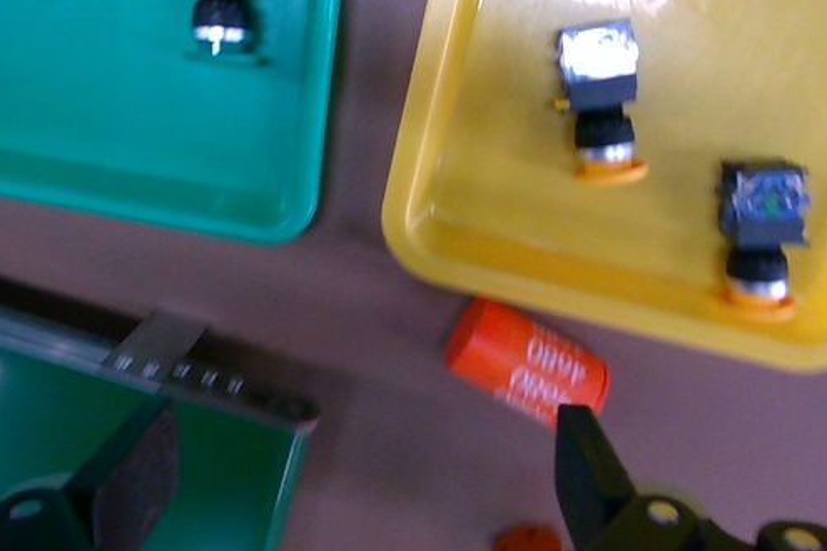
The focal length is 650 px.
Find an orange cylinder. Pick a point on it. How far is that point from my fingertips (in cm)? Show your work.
Where the fingertips would meet: pixel (372, 420), depth: about 16.4 cm
Orange cylinder: pixel (535, 369), depth: about 34.6 cm
Forward = object depth - fingertip depth = 34.6 - 16.4 = 18.2 cm
Right of the fingertips: about 7.5 cm
Down from the fingertips: about 3.9 cm
Total distance = sqrt(forward^2 + right^2 + down^2) = sqrt(18.2^2 + 7.5^2 + 3.9^2) = 20.1 cm
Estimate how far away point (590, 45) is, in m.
0.316
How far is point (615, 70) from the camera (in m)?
0.312
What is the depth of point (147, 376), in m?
0.334
